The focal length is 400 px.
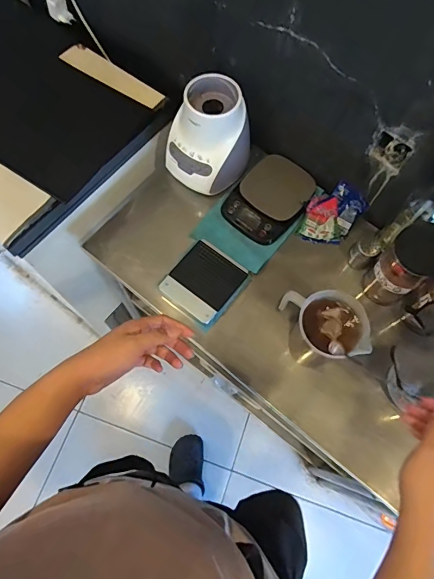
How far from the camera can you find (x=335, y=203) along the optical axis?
817 mm

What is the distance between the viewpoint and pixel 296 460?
4.554 ft

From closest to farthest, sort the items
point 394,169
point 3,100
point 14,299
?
point 394,169
point 3,100
point 14,299

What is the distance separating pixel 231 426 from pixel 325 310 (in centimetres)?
87.1

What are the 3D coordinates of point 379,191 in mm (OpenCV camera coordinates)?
(326, -197, 799)

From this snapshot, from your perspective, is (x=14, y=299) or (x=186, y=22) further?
(x=14, y=299)

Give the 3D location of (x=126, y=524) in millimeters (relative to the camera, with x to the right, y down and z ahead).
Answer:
(-77, 199, 337)

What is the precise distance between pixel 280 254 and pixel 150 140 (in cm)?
41.9

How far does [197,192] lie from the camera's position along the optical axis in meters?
0.888

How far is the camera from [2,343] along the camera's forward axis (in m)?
1.583

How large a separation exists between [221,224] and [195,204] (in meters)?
0.076

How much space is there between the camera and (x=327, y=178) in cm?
87.6

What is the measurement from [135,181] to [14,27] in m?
0.595

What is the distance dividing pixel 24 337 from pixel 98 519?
1447 millimetres

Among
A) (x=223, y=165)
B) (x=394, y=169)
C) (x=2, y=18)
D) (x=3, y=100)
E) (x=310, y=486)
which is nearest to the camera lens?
(x=394, y=169)

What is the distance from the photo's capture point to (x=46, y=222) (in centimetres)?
81.6

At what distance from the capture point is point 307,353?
2.594ft

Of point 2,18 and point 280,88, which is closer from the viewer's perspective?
point 280,88

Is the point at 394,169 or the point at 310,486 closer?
the point at 394,169

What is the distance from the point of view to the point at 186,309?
78.6 cm

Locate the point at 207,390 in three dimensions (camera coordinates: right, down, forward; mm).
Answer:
(-35, 370, 1461)

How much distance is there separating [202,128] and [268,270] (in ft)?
1.028

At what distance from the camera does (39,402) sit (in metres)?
0.431
